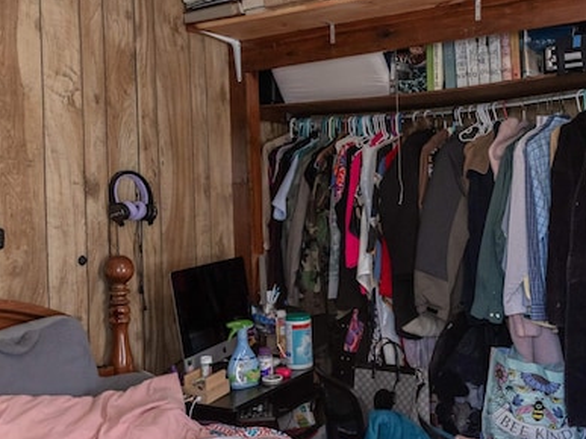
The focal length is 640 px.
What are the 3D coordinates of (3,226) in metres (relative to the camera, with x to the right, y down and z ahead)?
(-0.95, 0.02, 2.19)

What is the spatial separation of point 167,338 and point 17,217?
34.9 inches

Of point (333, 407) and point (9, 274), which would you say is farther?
point (333, 407)

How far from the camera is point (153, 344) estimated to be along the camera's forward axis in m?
2.77

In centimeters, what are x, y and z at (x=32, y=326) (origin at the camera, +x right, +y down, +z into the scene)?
(-79, 32, 203)

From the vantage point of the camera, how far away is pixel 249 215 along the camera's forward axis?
3.15 meters

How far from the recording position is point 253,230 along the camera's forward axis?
3.15 m

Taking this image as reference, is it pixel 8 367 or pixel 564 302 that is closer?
pixel 8 367

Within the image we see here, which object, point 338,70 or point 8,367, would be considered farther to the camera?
point 338,70

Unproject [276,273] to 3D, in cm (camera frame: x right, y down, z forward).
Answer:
(-8, 26, 320)

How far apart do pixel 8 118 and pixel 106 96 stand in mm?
435

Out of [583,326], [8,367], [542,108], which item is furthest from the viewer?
[542,108]

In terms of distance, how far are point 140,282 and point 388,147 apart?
1230mm

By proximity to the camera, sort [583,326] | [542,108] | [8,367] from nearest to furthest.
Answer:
1. [8,367]
2. [583,326]
3. [542,108]

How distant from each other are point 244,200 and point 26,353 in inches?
56.1

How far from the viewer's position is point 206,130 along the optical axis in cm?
303

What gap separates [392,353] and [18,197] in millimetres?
1781

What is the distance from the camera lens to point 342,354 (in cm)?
327

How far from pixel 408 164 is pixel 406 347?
839 millimetres

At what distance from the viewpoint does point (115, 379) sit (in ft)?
7.08

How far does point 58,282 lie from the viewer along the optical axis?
7.75 feet

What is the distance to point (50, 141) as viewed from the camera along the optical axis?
2.33m

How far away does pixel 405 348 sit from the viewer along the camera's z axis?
2932 millimetres
